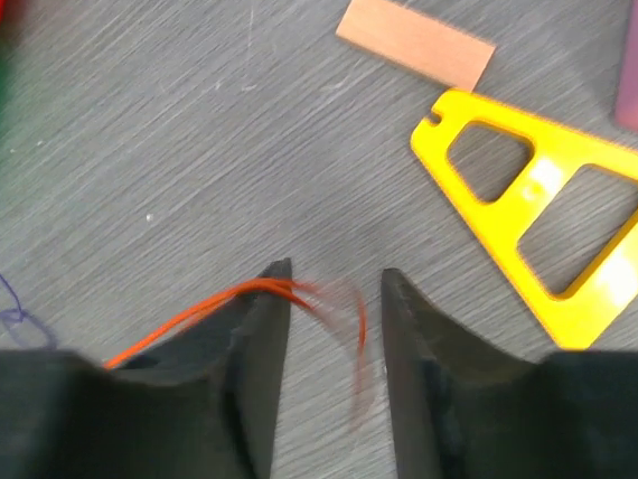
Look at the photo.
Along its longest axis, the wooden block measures seven centimetres.
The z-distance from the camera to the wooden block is twenty-four centimetres.
